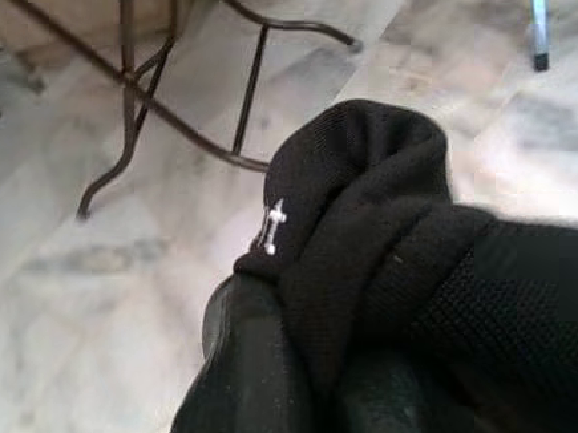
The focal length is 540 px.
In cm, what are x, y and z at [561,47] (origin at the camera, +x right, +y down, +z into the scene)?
(53.7, -33.3, 110.5)

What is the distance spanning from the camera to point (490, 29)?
1.203 m

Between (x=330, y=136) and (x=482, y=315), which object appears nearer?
(x=482, y=315)

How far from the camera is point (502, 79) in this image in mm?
1102

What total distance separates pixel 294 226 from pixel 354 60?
4.118 feet

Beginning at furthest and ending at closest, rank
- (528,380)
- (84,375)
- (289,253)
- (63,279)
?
(63,279)
(84,375)
(289,253)
(528,380)

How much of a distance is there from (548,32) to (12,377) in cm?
127.5

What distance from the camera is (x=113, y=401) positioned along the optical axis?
91.2cm

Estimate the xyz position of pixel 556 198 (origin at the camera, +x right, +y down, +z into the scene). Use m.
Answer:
(0.441, -0.028, 0.908)

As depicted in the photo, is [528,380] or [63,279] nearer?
[528,380]

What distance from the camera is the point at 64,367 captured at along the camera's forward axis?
3.230 ft

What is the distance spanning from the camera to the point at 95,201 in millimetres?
1249

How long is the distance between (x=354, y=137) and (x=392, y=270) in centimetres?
4.4

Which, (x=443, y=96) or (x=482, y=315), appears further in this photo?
(x=443, y=96)

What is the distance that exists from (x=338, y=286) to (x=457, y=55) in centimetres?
122.6

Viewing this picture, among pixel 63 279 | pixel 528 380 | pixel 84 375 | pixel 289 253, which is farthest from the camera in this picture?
pixel 63 279

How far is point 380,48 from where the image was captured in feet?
4.195

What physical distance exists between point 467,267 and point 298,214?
0.108ft

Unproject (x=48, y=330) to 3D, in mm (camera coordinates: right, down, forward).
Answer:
(-485, 229, 1048)

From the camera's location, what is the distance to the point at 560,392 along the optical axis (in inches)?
2.44

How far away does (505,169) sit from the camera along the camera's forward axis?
3.184 ft

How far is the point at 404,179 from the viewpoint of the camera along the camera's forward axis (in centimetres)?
9.6

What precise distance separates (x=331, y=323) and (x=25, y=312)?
118.3cm
